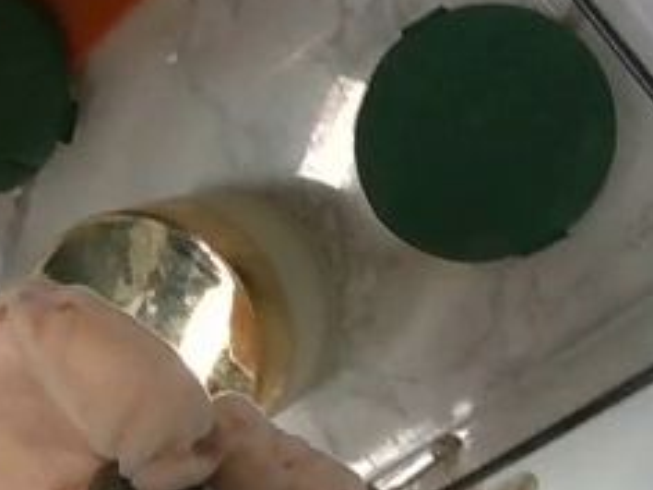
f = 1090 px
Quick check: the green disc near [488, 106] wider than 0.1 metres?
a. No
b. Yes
a.
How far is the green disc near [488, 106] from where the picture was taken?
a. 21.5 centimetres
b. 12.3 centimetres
a.
